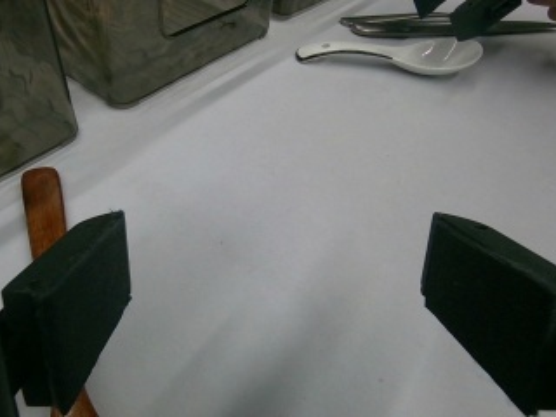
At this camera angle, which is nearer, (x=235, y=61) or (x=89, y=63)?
(x=89, y=63)

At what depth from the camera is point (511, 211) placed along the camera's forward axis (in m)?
0.215

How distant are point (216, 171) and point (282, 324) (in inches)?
3.37

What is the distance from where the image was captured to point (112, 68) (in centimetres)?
19.1

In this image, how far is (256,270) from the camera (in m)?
0.160

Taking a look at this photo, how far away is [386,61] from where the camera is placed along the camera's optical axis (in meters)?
0.300

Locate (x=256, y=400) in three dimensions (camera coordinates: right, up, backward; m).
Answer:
(-0.008, -0.065, -0.128)

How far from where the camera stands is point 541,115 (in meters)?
0.287

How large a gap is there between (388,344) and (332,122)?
138 millimetres

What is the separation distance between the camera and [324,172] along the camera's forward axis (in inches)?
8.15

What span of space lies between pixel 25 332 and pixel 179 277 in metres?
0.091

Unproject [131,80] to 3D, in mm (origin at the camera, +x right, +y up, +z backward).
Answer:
(-81, 71, -201)

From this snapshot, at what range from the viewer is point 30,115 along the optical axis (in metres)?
0.158

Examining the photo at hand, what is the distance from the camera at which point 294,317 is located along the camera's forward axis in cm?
15.0

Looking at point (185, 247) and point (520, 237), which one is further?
point (520, 237)

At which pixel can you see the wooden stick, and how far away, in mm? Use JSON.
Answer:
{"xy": [46, 214], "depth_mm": 150}

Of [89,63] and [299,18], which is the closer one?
[89,63]
